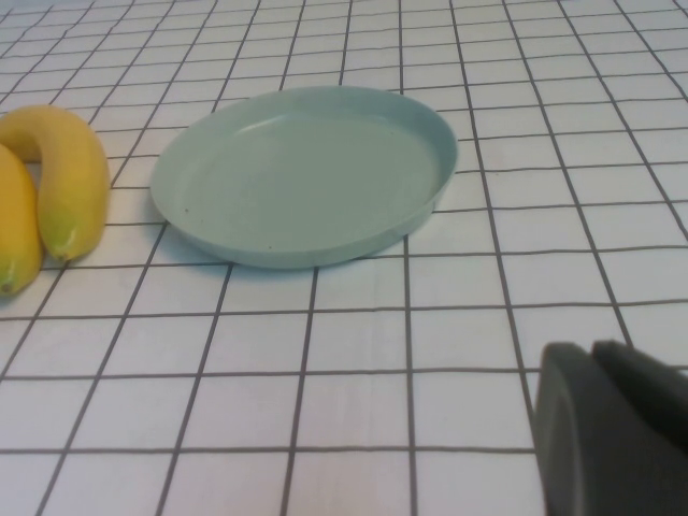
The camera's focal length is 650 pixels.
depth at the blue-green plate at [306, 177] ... 16.4 in
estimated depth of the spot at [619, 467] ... 3.0 in
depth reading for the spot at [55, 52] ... 25.0 in
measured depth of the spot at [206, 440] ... 10.8 in
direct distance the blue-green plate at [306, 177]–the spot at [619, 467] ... 14.0 in
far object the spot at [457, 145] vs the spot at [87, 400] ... The spot at [457, 145]
